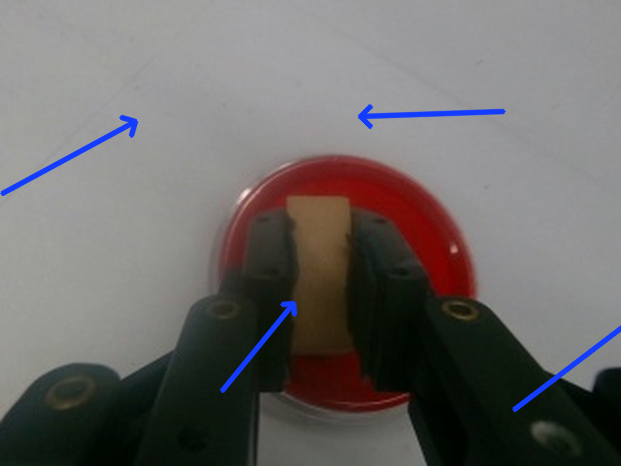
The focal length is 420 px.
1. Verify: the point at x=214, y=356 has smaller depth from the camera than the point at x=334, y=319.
Yep
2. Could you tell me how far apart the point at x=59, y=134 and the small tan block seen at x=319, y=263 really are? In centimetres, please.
10.5 cm
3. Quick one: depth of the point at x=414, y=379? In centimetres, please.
7.7 cm
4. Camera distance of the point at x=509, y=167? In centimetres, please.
16.6 cm
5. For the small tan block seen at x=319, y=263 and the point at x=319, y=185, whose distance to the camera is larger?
The point at x=319, y=185
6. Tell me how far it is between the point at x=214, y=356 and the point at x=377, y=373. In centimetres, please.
3.3 cm
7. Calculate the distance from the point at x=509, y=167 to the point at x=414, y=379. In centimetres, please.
11.8 cm
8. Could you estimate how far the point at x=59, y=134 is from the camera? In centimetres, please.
13.8 cm
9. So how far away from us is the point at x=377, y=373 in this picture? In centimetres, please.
7.9 cm
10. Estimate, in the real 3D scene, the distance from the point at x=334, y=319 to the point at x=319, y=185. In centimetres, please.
5.3 cm
